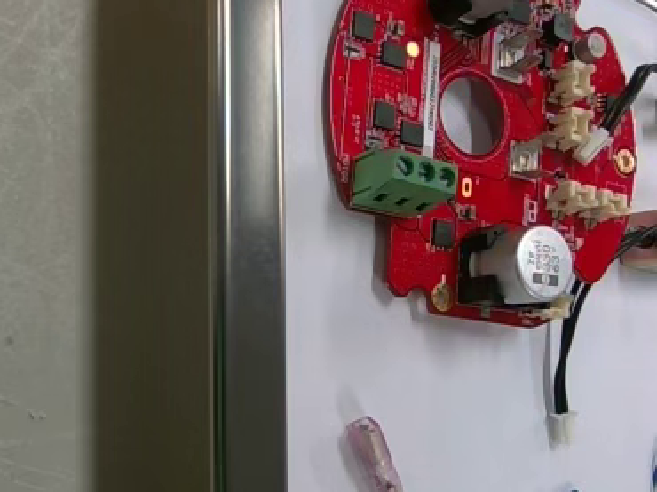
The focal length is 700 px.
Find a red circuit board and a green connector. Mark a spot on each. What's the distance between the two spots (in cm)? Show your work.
Red circuit board: at (357, 75), depth ≈ 14.6 cm
Green connector: at (389, 182), depth ≈ 13.9 cm
Gap across the image ≈ 2.4 cm
Depth gap = 14.6 − 13.9 = 0.7 cm
Straight-line distance = √(gap across the image² + depth gap²) = √(2.4² + 0.7²) = 2.5 cm
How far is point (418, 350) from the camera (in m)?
0.16
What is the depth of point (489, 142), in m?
0.17
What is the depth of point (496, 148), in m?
0.17
